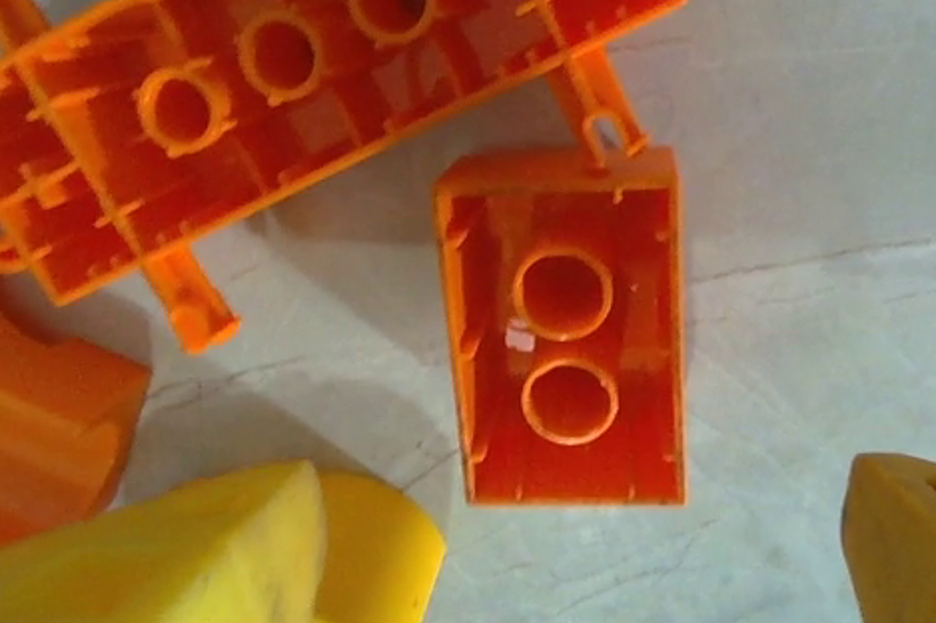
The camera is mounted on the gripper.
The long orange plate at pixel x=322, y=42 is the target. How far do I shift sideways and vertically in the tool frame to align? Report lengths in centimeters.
The alignment correction needed for the long orange plate at pixel x=322, y=42 in the end effector's frame is 3.2 centimetres left and 4.8 centimetres up.
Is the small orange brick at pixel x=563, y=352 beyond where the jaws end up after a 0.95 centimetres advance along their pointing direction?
yes
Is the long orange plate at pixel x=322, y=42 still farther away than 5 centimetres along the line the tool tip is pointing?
no
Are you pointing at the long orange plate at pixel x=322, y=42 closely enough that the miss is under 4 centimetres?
no
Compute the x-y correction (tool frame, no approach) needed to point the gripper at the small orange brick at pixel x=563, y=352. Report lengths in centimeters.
0.2 centimetres left and 0.6 centimetres up, then it's aligned.
